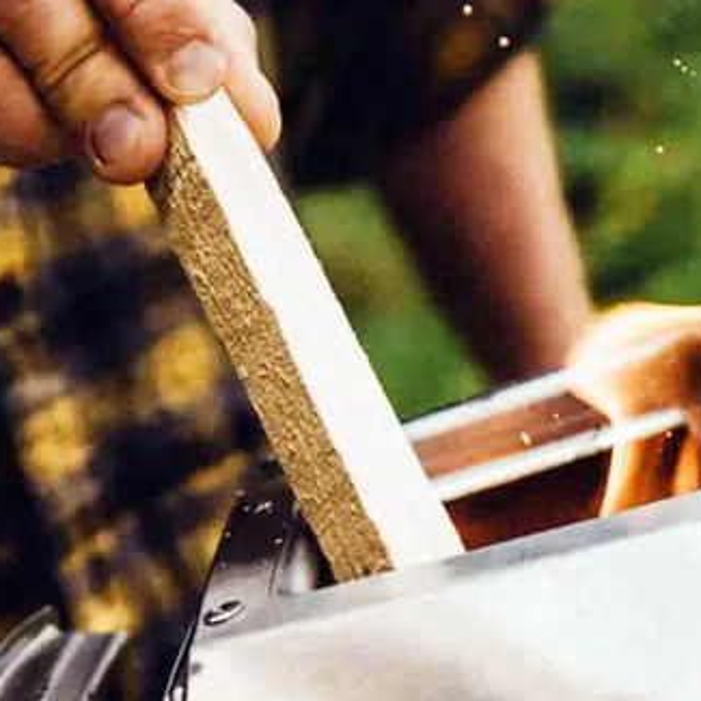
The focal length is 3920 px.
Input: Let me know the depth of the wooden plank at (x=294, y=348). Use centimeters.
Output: 103 centimetres
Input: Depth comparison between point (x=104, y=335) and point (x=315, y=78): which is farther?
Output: point (x=315, y=78)
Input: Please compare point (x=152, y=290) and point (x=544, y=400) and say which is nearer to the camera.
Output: point (x=544, y=400)
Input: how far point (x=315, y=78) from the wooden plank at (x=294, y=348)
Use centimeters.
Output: 56 centimetres
